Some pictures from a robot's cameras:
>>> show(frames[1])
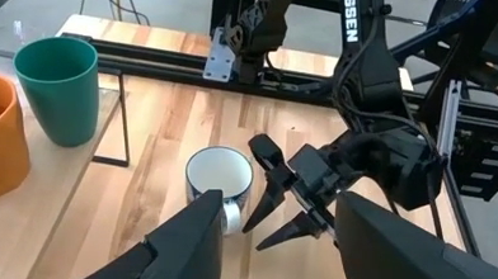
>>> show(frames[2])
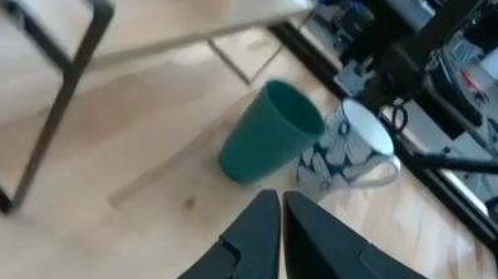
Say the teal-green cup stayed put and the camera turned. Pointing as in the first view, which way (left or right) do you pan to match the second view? left
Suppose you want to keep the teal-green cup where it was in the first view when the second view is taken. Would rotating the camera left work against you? yes
